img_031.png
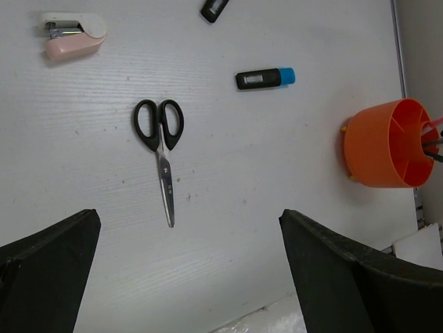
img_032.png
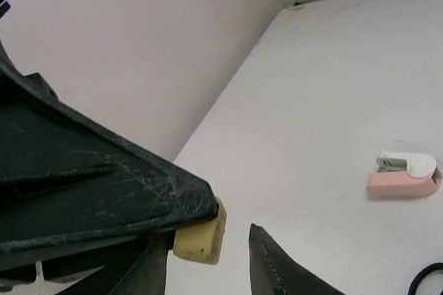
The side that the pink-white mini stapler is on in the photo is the right.
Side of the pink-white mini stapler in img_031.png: left.
